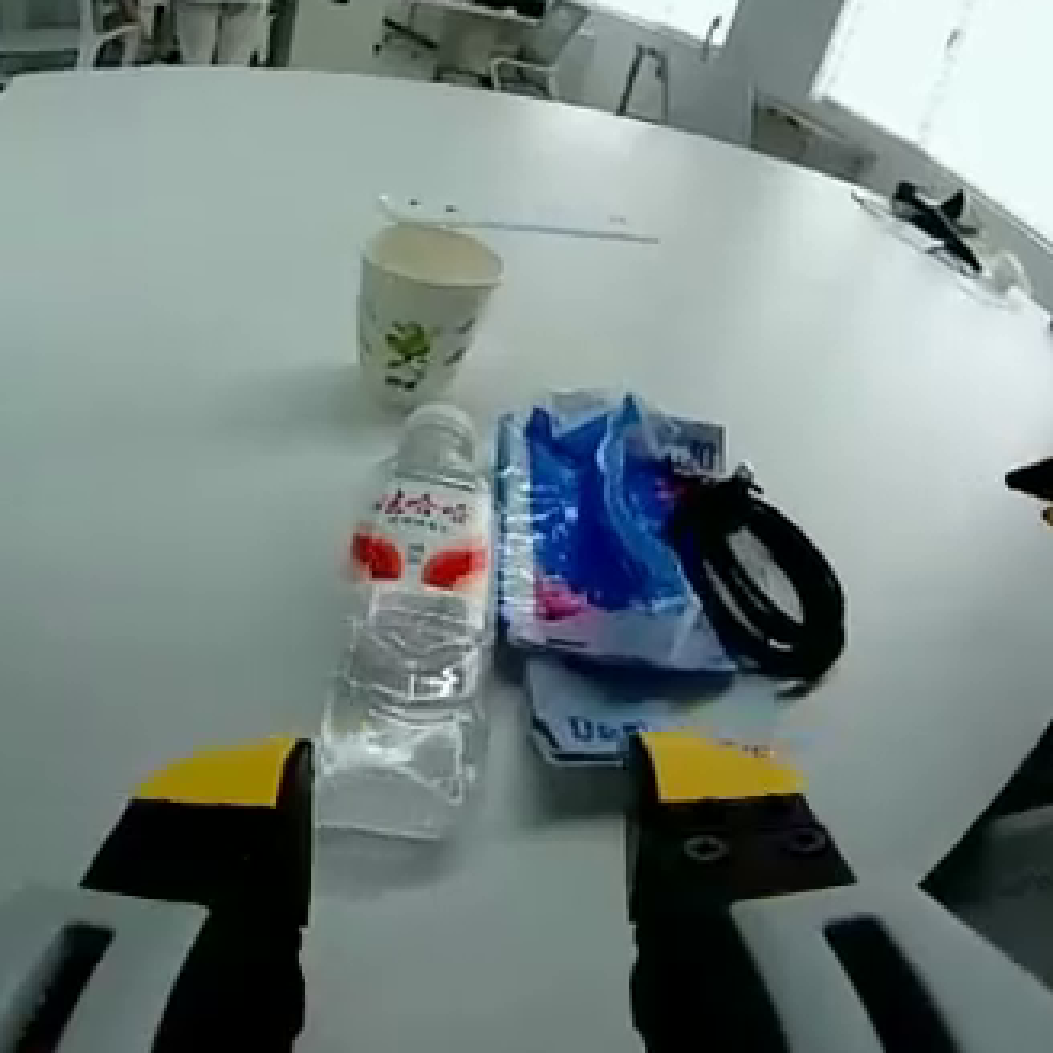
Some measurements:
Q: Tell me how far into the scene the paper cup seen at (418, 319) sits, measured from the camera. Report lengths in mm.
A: About 317 millimetres from the camera.
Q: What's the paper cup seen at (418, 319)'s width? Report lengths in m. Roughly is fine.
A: 0.06 metres, roughly.
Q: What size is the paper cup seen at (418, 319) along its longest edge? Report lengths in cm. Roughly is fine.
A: Around 9 centimetres long.
